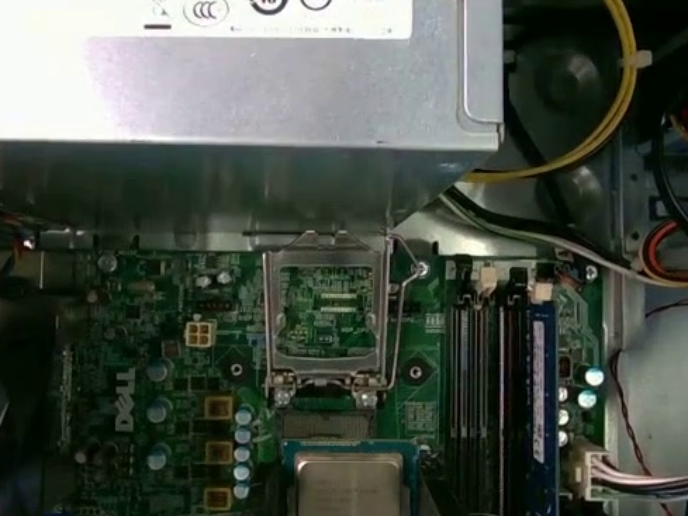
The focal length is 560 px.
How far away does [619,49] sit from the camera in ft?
0.852

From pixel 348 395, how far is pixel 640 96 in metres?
0.182

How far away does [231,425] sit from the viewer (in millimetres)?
228

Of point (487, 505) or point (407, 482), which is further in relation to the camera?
point (487, 505)

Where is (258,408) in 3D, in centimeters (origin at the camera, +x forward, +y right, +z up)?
(23.0, -3.6, -6.3)

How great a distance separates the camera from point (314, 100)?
0.096 m

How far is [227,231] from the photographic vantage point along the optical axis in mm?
235

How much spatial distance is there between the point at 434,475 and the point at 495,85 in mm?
99

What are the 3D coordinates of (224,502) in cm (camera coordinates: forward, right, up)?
(22.1, -4.8, -9.9)

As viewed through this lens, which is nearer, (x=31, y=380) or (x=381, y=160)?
(x=381, y=160)

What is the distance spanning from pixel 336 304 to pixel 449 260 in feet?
0.169

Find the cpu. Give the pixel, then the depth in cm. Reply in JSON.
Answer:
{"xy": [346, 512], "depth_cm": 15.0}

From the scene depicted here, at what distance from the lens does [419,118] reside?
97 mm

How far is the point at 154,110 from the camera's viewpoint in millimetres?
94

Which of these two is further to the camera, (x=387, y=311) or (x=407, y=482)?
(x=387, y=311)

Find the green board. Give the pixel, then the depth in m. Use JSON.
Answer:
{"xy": [151, 343], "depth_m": 0.230}

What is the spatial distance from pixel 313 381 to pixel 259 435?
0.106 ft

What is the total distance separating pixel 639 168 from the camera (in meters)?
0.252

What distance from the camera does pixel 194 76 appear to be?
3.74 inches
